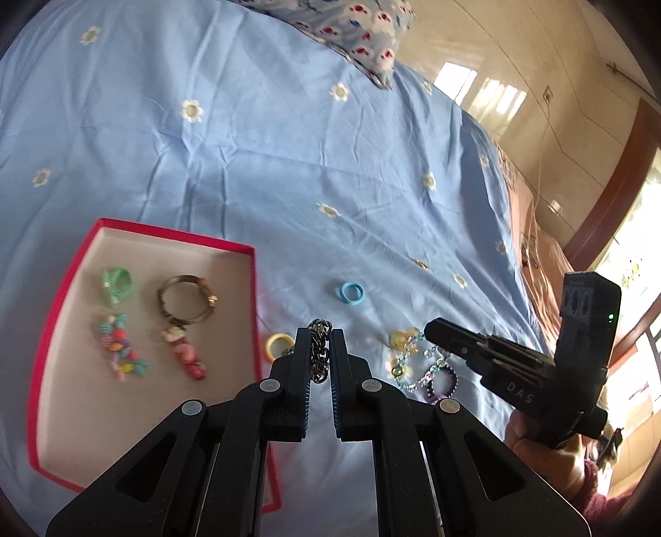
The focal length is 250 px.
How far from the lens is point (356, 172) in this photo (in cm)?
53.4

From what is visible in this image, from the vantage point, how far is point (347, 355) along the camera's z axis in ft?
0.31

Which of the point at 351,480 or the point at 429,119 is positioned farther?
the point at 429,119

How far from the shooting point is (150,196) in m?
0.34

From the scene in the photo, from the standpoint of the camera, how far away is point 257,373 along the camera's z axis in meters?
0.21

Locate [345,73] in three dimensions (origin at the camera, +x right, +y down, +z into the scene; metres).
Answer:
(0.061, -0.450, 0.447)

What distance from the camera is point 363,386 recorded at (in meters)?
0.08

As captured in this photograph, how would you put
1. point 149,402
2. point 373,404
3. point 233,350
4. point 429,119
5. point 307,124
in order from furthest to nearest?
point 429,119, point 307,124, point 233,350, point 149,402, point 373,404

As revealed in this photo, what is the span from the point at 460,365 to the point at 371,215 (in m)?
0.34

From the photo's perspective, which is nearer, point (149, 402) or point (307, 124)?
point (149, 402)

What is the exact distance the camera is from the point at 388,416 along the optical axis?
0.06 metres

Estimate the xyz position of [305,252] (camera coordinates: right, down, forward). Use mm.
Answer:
(-18, -30, 370)

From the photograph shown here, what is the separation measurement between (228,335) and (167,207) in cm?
24.5

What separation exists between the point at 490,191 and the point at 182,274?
0.85 meters

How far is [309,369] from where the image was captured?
0.295 ft

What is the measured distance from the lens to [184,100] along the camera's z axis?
32.4 cm

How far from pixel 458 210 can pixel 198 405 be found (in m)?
0.79
